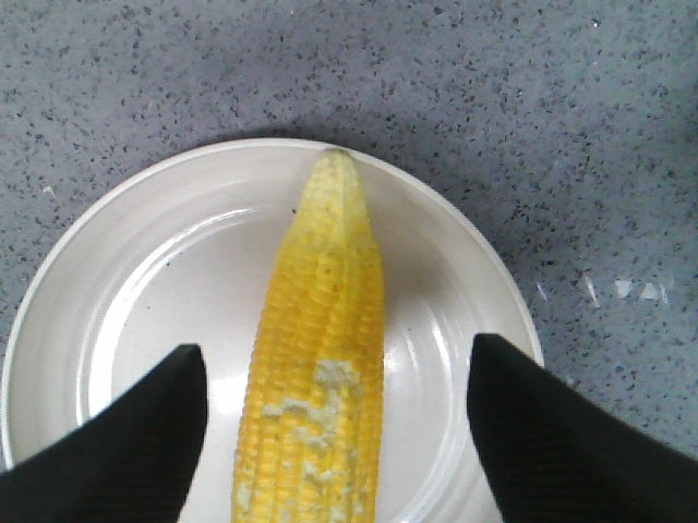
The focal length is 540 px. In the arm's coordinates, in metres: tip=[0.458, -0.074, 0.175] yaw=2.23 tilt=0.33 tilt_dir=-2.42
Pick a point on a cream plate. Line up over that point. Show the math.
Cream plate: at (164, 267)
Where the gripper would land: (337, 325)
Offset right in the picture: about -0.071 m
Offset up in the picture: about 0.012 m
Picture right, in the arm's axes = (cos(yaw), sin(yaw)) = (cos(2.23), sin(2.23)) = (-0.612, 0.790)
Picture up, in the arm's axes = (-sin(yaw), cos(yaw)) = (-0.790, -0.612)
Move = offset right * picture right + offset up * picture up = -0.071 * (-0.612, 0.790) + 0.012 * (-0.790, -0.612) = (0.034, -0.063) m
Target = tip + move = (0.458, -0.074) + (0.034, -0.063) = (0.492, -0.137) m
Length of the move = sqrt(0.034^2 + (-0.063)^2) = 0.072 m
Lined up before the move (within 0.02 m)? 0.072 >= 0.02, so no
